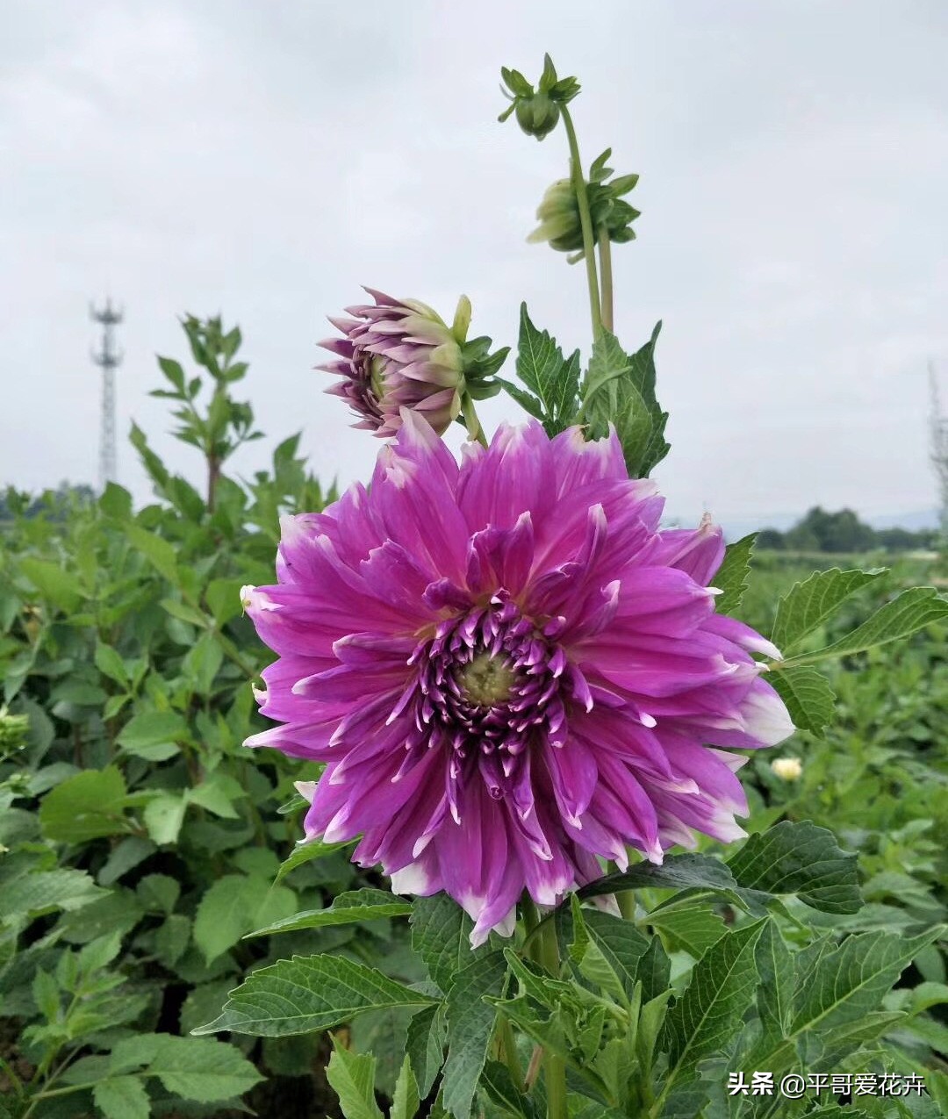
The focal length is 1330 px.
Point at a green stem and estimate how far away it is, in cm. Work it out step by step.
Pixel: (585, 222)
Opposite edges: (564, 105), (598, 336)
Size in pixels = √((598 - 564)² + (336 - 105)²) = 233 px
Physical size ≈ 9.3 cm
Depth = focal length · physical size / size in pixels = 1330 · 9.3 / 233 = 53.1 cm
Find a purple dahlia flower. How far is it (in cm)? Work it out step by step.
Pixel: (508, 670)
Opposite edges: (280, 572), (745, 800)
Size in pixels = √((745 - 280)² + (800 - 572)²) = 518 px
Physical size ≈ 16.8 cm
Depth = focal length · physical size / size in pixels = 1330 · 16.8 / 518 = 43.1 cm
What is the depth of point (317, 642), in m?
0.439
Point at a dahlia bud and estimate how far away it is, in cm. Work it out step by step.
Pixel: (409, 364)
Opposite edges: (317, 366), (499, 369)
Size in pixels = √((499 - 317)² + (369 - 366)²) = 182 px
Physical size ≈ 6.7 cm
Depth = focal length · physical size / size in pixels = 1330 · 6.7 / 182 = 49.0 cm
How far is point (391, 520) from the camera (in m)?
0.432
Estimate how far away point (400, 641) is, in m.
0.432
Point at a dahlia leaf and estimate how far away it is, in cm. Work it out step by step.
Pixel: (308, 997)
Opposite edges: (191, 1030), (434, 1000)
Size in pixels = √((434 - 191)² + (1030 - 1000)²) = 245 px
Physical size ≈ 8.4 cm
Depth = focal length · physical size / size in pixels = 1330 · 8.4 / 245 = 45.6 cm
